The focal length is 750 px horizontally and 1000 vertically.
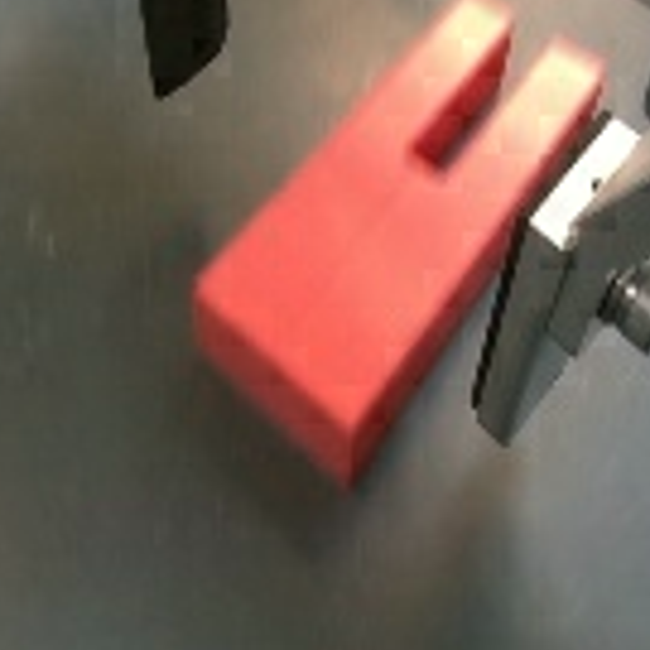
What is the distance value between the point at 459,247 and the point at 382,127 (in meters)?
0.031

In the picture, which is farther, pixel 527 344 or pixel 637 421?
pixel 637 421

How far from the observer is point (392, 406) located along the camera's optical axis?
0.142m

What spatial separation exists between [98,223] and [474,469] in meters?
0.094

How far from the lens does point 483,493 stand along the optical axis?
0.143 metres

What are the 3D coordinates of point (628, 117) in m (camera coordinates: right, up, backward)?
(0.079, 0.040, -0.199)

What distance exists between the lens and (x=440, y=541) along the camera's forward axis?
138 mm

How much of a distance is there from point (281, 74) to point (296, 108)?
0.012 meters

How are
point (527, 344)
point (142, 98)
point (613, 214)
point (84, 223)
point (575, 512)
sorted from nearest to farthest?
1. point (613, 214)
2. point (527, 344)
3. point (575, 512)
4. point (84, 223)
5. point (142, 98)

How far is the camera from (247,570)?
5.25 inches

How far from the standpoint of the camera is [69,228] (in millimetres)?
173

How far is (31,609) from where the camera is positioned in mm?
128

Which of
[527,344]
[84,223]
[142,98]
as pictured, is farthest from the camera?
[142,98]

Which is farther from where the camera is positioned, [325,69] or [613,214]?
[325,69]

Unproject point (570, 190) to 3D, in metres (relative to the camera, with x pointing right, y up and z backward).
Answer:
(0.032, 0.013, -0.099)

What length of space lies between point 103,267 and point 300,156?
0.173ft

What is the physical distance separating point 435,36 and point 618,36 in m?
0.064

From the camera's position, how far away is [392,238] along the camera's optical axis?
15.4 centimetres

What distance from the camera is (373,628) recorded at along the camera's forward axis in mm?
129

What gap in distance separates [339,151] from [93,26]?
89mm

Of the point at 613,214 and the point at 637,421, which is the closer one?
the point at 613,214

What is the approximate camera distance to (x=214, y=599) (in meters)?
0.131

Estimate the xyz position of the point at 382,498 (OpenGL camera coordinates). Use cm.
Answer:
(1.1, -2.5, -14.2)
